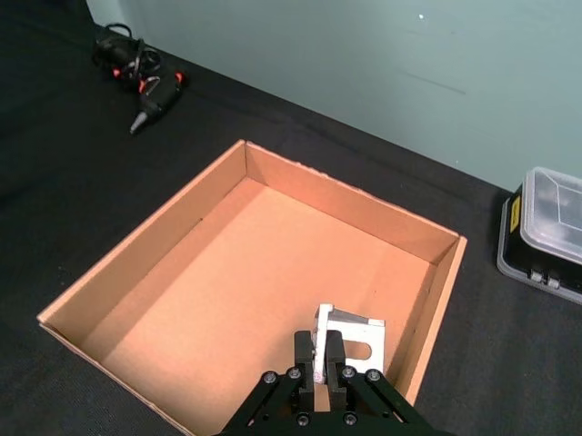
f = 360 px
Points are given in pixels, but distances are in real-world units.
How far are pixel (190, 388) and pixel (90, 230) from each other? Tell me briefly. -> 0.157 m or so.
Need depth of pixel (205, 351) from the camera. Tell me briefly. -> Depth: 0.232 m.
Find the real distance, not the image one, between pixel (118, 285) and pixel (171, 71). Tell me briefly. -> Approximately 0.276 m.
